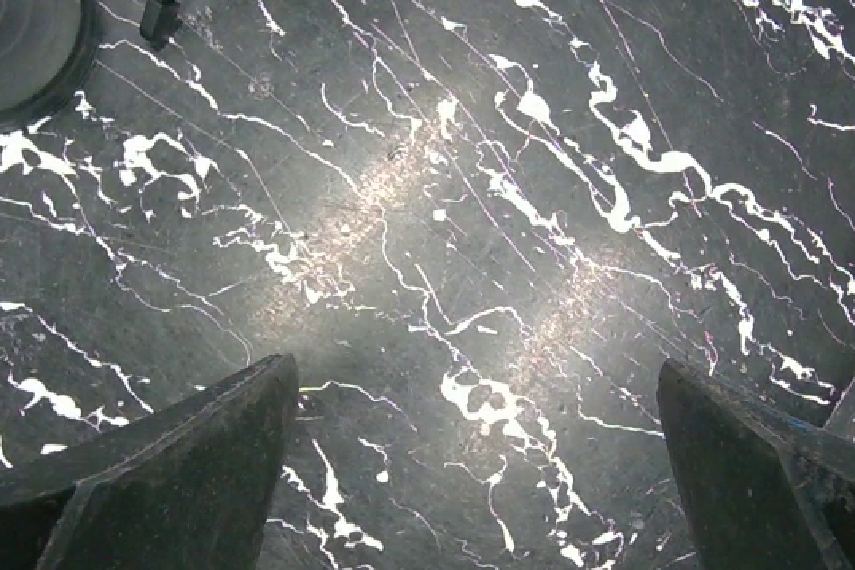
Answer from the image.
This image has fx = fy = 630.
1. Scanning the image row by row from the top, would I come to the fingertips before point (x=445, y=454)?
yes
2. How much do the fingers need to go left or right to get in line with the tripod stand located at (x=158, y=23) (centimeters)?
15.0 left
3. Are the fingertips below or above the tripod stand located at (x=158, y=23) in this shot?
below
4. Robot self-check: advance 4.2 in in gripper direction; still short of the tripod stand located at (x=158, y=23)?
yes
